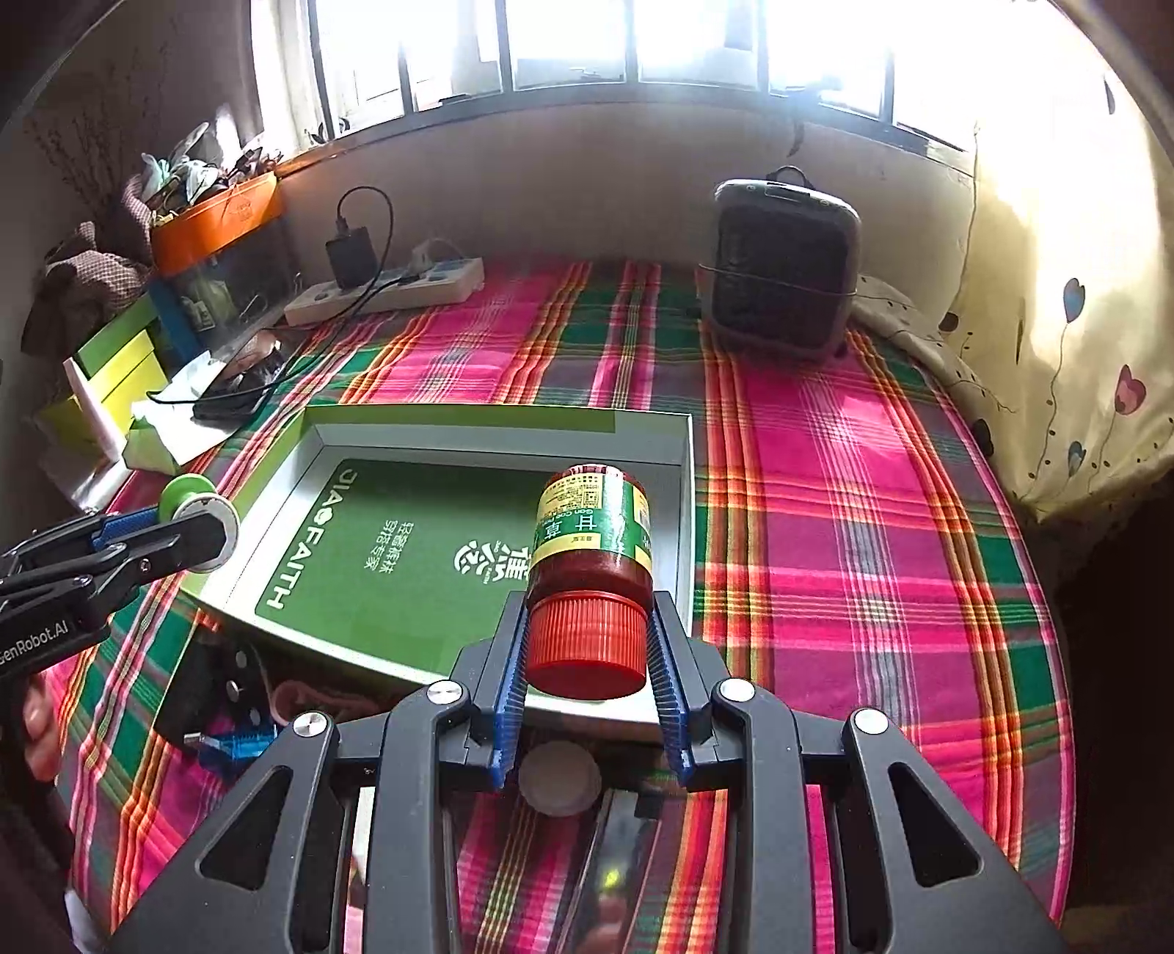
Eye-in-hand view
Edge to edge, how wide is the red-capped jar near 591,565? No need to be exact. Answer in a sentence.
I'd put it at 3 cm.

What size is the red-capped jar near 591,565 along its longest edge? No need to be exact. Tell me briefly.
Approximately 6 cm.

Depth estimate for the red-capped jar near 591,565, please. No need to be exact. Answer in a sentence.
That's 10 cm.

Guess how far the plaid cloth near 844,514 is from the lens. No need to be exact. Answer in a sentence.
The plaid cloth near 844,514 sits about 22 cm away.

